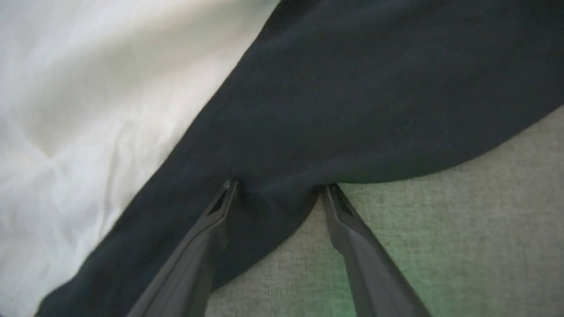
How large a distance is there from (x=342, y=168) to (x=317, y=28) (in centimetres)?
7.4

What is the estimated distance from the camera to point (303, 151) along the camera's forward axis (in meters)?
0.109

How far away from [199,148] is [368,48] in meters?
0.102

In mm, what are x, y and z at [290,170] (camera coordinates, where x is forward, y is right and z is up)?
(109, 6, -6)

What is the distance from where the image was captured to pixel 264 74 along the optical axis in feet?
0.377

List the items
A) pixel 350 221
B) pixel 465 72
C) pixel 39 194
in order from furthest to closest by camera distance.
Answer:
pixel 39 194 > pixel 465 72 > pixel 350 221

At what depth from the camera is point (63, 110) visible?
13.8 cm

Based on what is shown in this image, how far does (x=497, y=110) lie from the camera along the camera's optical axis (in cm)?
9.9

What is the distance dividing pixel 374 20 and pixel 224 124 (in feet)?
0.308

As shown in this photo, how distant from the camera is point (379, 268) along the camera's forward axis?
0.207ft

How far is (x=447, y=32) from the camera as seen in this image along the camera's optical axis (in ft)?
0.349

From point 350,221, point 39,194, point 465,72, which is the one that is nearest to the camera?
point 350,221

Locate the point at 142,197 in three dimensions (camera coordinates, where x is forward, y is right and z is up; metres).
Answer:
(0.114, -0.072, -0.020)

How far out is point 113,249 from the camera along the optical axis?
112 millimetres

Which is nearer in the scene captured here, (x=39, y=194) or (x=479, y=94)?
(x=479, y=94)

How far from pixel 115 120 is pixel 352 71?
145mm

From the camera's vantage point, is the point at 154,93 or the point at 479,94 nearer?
the point at 479,94

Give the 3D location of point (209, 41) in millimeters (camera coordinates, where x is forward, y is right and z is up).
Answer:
(134, -43, 72)

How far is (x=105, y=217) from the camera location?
0.115 meters

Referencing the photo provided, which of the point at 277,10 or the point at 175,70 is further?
the point at 175,70

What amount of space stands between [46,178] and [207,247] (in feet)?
0.448

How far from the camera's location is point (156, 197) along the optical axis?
0.115 m
